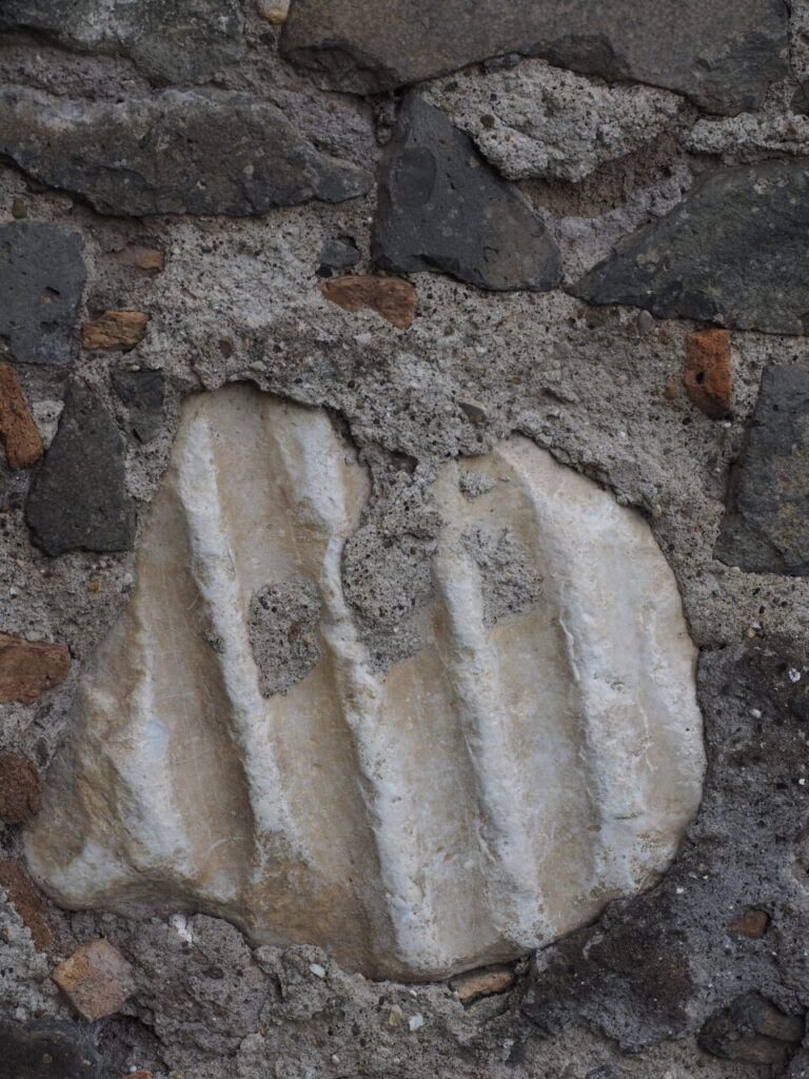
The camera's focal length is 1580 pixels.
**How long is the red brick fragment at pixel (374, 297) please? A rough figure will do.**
It's about 0.04 m long.

